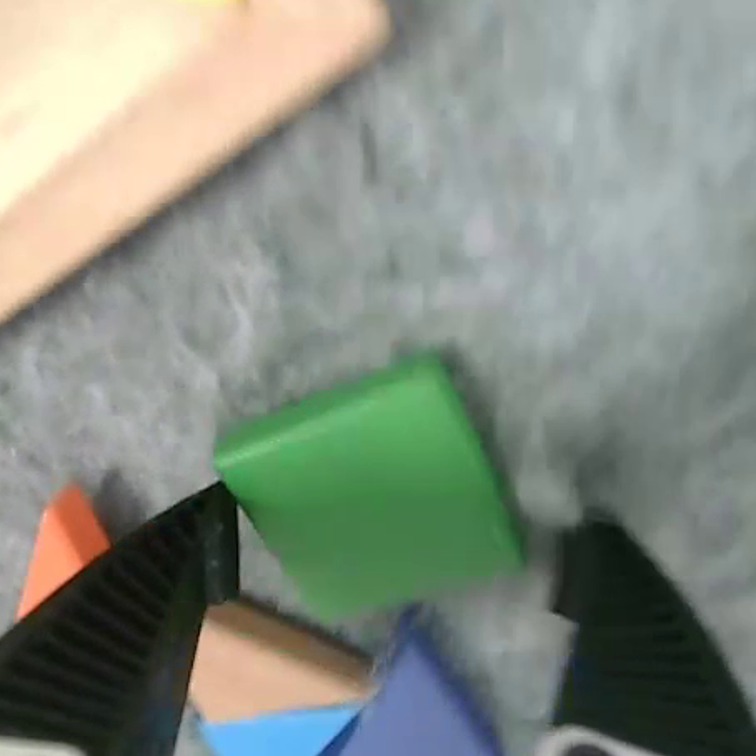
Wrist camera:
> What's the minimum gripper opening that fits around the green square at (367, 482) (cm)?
3.6 centimeters.
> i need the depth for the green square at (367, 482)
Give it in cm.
10.9 centimeters.
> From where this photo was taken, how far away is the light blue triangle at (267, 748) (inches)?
5.7 inches.
